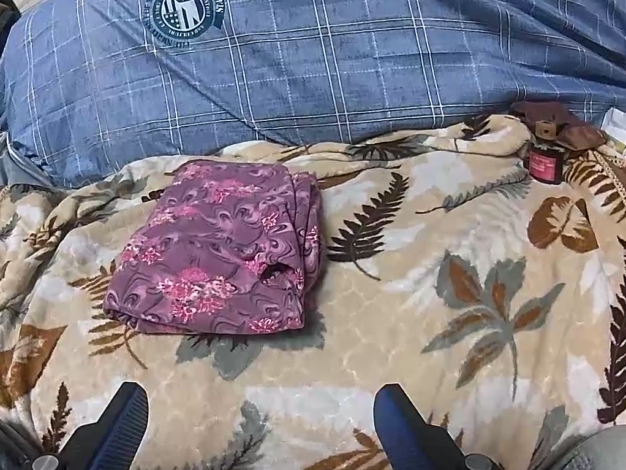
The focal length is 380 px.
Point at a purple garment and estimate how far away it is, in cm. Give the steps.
Location: (224, 256)
Edges: (126, 244), (321, 252)
Size in the image = √((321 - 126)² + (252 - 244)²) = 195 px
True size ≈ 20.3 cm
Distance = focal length · true size / size in the image = 380 · 20.3 / 195 = 39.6 cm
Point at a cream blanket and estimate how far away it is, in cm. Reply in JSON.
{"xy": [513, 300], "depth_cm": 30.8}
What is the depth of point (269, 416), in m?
0.31
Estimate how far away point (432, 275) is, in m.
0.34
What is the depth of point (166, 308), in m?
0.34
